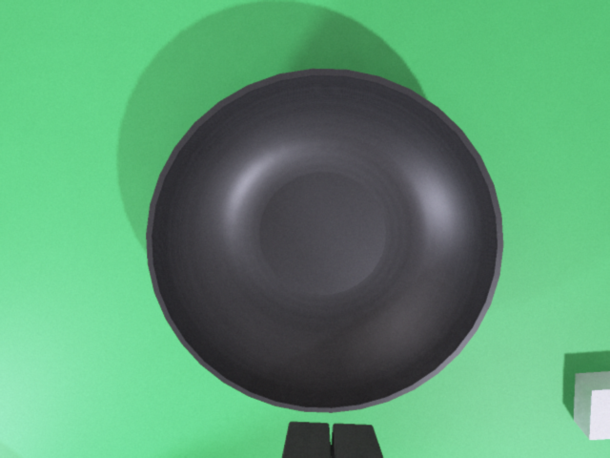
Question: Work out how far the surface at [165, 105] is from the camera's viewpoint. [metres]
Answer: Depth: 0.285 m.

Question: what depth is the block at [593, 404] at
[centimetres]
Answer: I'd estimate 30.0 cm.

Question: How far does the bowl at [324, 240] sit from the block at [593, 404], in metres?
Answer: Just about 0.187 m.

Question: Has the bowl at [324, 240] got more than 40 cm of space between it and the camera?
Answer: No.

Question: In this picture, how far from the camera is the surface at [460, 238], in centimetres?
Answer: It's 27.5 cm away.

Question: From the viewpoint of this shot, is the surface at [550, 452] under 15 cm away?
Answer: No.

